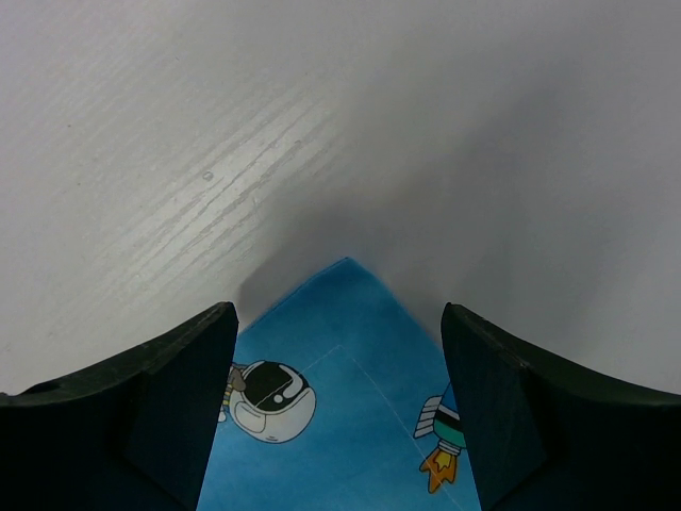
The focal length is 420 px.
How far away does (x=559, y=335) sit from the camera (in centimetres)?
15.0

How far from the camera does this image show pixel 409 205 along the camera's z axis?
141 mm

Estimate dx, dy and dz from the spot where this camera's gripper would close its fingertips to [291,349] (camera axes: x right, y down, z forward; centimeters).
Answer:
(-1.7, 1.4, 0.5)

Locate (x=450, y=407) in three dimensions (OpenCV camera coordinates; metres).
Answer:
(0.042, 0.057, 0.155)

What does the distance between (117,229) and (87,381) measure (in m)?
0.085

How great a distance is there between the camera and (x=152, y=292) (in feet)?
0.508

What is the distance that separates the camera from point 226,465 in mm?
168

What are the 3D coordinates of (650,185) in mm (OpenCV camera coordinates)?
(102, -22, 135)

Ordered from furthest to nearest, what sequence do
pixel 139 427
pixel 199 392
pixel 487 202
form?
pixel 487 202 → pixel 199 392 → pixel 139 427

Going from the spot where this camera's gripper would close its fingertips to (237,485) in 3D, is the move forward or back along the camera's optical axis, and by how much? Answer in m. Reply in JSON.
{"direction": "forward", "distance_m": 0.020}

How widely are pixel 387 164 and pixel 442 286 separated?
0.047 meters

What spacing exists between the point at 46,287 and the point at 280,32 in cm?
12.7

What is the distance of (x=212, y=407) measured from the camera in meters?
0.122

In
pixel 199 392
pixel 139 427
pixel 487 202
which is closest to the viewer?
pixel 139 427

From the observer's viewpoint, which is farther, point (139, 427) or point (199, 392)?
point (199, 392)

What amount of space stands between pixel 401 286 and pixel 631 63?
9.9 centimetres

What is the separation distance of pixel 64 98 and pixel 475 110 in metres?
0.136

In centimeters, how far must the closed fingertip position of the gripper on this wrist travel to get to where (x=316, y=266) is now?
1.8

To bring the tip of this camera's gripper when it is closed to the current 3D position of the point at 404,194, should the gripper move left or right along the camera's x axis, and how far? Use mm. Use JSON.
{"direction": "right", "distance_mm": 23}

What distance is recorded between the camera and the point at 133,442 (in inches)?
3.02

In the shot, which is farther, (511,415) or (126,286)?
(126,286)

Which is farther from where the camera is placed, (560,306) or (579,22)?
(560,306)

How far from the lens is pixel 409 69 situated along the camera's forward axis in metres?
0.131

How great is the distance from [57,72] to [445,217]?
13.8 cm

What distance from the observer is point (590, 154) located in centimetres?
13.3

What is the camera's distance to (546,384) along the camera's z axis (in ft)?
0.245

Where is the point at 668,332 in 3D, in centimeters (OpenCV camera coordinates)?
(11.8, 2.8, 14.8)
